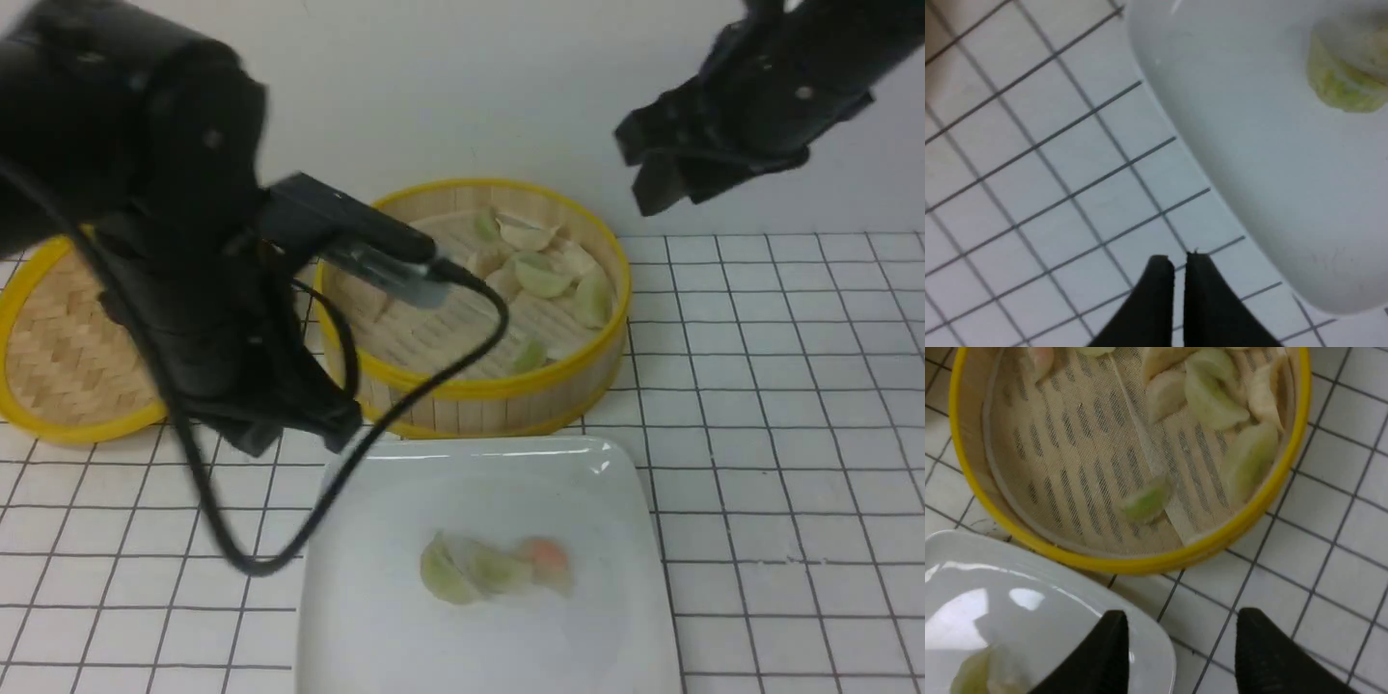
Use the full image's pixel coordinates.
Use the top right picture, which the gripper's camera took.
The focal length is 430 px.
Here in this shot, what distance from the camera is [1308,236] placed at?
26.4 cm

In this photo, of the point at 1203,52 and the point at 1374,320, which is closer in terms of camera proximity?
the point at 1203,52

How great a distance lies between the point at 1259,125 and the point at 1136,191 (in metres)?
0.09

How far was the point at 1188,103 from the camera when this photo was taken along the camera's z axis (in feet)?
0.81

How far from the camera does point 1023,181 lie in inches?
11.38

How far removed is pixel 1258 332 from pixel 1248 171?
18.9 cm

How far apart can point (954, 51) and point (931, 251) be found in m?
0.14

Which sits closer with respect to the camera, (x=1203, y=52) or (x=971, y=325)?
(x=1203, y=52)

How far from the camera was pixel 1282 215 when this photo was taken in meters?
0.26

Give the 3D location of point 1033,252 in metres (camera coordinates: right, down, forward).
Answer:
(-0.084, 0.055, 0.302)

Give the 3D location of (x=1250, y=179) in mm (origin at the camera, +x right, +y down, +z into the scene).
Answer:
(57, 3, 261)

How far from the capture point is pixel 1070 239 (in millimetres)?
295

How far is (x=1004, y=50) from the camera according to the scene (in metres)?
0.27

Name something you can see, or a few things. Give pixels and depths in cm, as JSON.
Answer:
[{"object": "plate", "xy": [1293, 182], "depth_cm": 25.8}]

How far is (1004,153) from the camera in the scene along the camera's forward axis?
0.29 metres

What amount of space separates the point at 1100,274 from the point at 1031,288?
52mm

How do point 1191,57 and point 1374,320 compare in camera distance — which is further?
point 1374,320

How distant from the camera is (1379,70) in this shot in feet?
0.77
